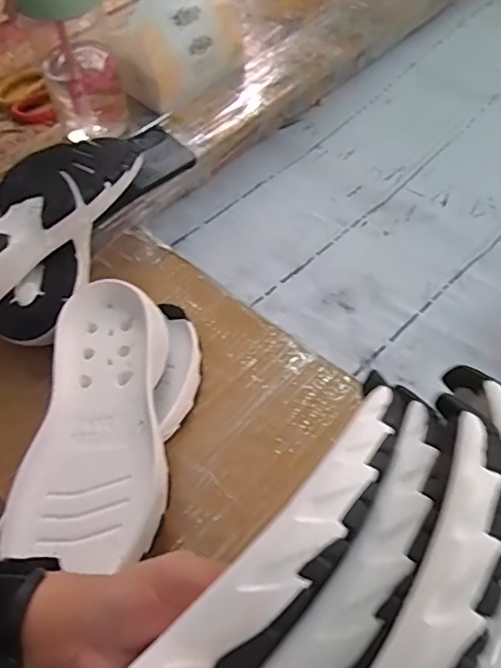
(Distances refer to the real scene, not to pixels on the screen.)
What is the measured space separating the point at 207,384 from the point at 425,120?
1.608ft

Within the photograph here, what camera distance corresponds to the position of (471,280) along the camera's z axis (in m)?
0.554

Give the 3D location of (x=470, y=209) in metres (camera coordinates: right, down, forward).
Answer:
(0.248, -0.140, 0.619)

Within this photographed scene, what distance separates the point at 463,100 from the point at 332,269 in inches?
13.90

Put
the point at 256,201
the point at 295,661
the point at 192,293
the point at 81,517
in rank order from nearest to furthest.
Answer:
the point at 295,661 < the point at 81,517 < the point at 192,293 < the point at 256,201

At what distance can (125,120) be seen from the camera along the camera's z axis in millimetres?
655

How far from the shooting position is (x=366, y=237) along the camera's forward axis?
1.975 ft

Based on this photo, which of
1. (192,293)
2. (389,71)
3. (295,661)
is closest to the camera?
(295,661)

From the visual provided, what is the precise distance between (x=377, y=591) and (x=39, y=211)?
42.4cm

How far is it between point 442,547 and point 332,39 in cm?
72.7

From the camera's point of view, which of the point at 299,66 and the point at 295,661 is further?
the point at 299,66

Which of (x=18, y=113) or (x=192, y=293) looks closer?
(x=192, y=293)

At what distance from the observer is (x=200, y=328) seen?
48.8 cm

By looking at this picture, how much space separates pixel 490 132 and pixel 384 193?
17.8cm

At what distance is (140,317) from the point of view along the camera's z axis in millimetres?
438

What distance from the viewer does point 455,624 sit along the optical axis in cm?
16.3

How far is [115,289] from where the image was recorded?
449 millimetres

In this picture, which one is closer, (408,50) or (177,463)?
(177,463)

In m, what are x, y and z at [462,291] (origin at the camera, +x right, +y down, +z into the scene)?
(0.213, -0.042, 0.546)

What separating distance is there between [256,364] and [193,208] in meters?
0.255

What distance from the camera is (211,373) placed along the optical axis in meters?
0.462

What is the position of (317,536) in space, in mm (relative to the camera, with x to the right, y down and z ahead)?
(23, 69, 183)

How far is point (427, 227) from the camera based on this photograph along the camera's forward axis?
60.5cm
